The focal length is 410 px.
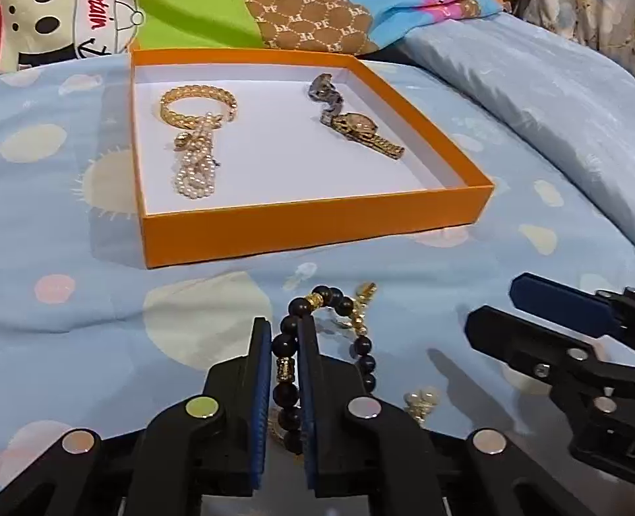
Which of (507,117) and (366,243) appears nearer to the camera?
(366,243)

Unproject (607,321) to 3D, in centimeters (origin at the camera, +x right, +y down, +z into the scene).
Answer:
(13.5, 3.2, 15.2)

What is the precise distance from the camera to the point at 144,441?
0.062 m

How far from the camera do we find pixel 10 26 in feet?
0.895

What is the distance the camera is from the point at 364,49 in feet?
1.495

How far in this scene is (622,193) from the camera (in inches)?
12.14

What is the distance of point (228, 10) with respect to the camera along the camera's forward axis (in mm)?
395

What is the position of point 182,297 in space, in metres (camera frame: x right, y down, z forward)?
(-0.057, 0.018, 0.167)

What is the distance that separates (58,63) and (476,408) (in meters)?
0.408

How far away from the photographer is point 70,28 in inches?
11.96

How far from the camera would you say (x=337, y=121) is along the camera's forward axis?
29.7cm

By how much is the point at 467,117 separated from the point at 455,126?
0.043m

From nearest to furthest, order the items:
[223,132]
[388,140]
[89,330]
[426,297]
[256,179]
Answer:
1. [89,330]
2. [426,297]
3. [256,179]
4. [223,132]
5. [388,140]

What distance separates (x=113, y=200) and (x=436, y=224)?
7.38 inches

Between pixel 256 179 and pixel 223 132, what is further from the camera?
pixel 223 132

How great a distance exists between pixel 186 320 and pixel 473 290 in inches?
5.99

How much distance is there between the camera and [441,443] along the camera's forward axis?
0.071m

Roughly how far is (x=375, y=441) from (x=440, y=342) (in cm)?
13.0

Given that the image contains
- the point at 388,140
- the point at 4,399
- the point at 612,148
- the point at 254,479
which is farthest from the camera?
the point at 612,148

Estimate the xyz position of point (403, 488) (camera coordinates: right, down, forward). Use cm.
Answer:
(1.4, 3.6, 5.6)

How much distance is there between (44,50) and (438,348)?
427mm

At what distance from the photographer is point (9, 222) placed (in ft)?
0.553

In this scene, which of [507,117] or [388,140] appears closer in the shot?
[388,140]
